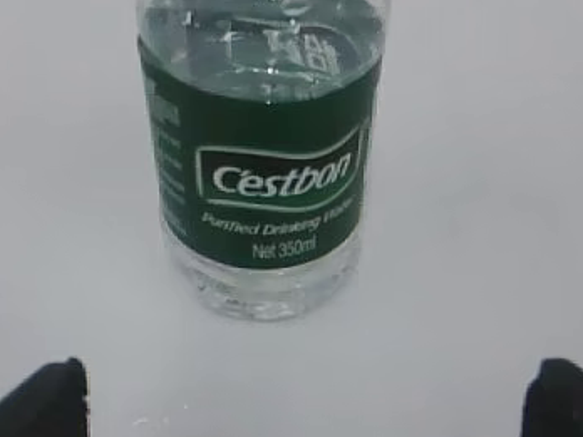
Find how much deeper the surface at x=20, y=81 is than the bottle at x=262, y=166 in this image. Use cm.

12.3cm.

